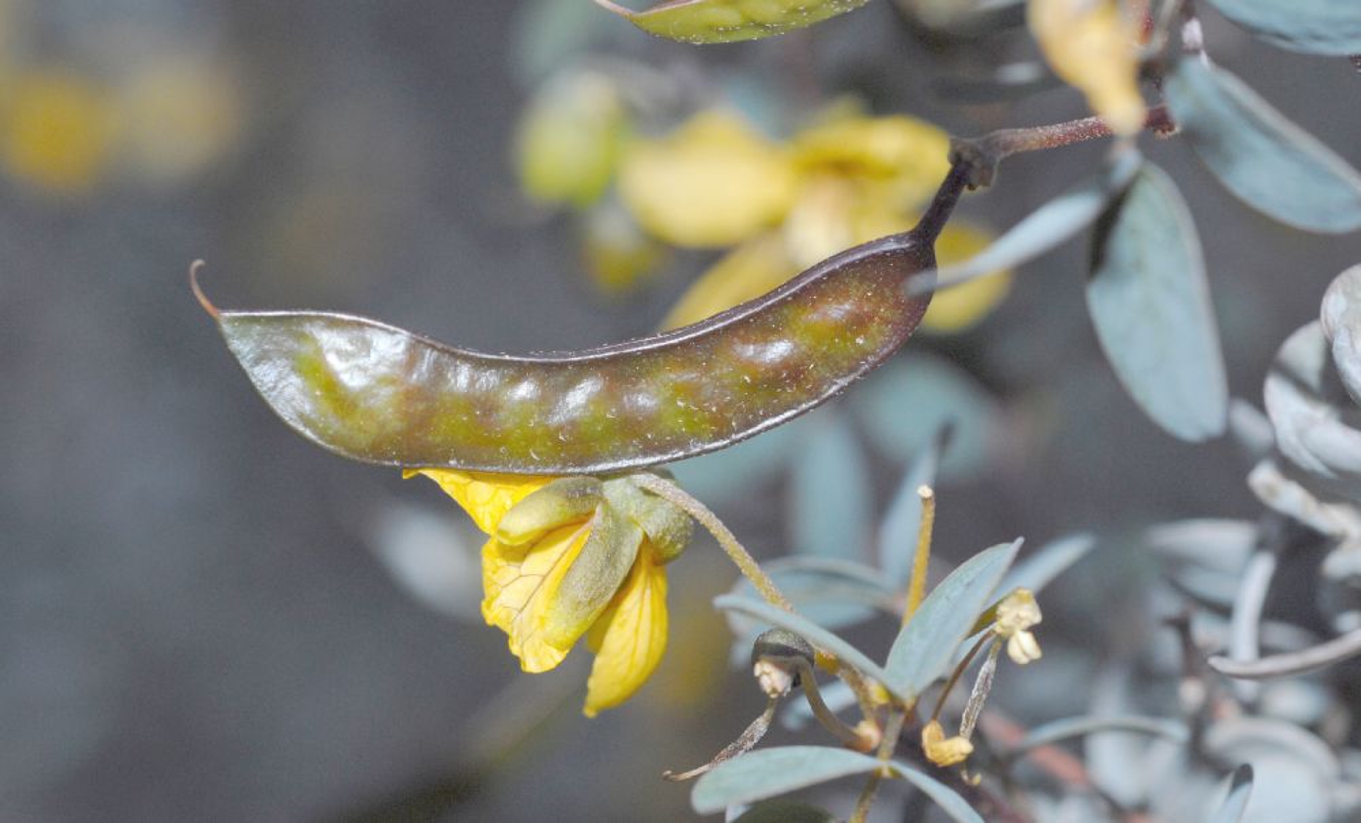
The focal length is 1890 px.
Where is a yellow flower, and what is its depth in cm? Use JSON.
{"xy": [573, 570], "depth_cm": 8.6}
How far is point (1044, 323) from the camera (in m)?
0.13
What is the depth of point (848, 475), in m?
0.14
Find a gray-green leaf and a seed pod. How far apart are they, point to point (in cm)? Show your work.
Gray-green leaf: at (1158, 309), depth ≈ 9.7 cm
Seed pod: at (591, 385), depth ≈ 8.7 cm
Offset across the image ≈ 2.9 cm
Depth offset = 9.7 - 8.7 = 1.0 cm
Distance = sqrt(offset across the image^2 + depth offset^2) = sqrt(2.9^2 + 1.0^2) = 3.1 cm
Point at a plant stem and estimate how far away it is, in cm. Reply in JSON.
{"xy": [1037, 139], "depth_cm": 8.4}
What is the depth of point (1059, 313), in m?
0.13
